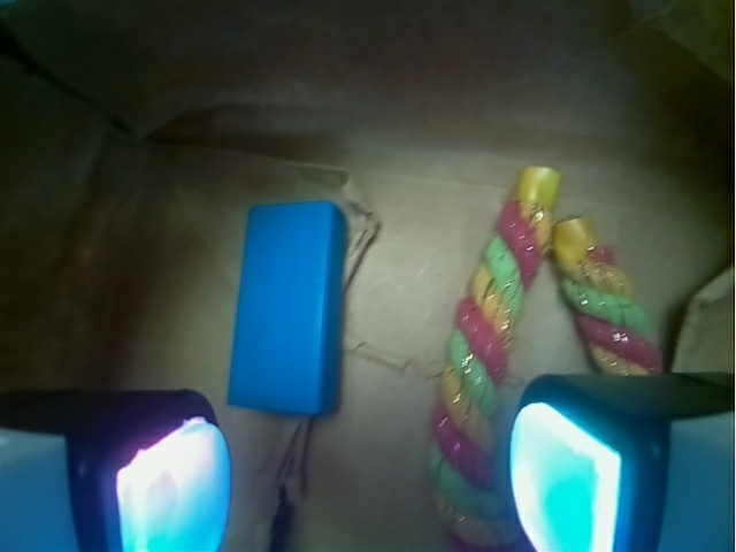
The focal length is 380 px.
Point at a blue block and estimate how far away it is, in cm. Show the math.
Location: (284, 370)
Endpoints: (282, 412), (295, 204)
Apparent size = √((295 − 282)² + (412 − 204)²) = 208 px
Actual size ≈ 6.1 cm
Depth = focal length × actual size / apparent size = 380 × 6.1 / 208 = 11.1 cm
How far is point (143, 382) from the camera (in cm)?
13.4
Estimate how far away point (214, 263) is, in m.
0.136
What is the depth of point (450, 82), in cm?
11.3
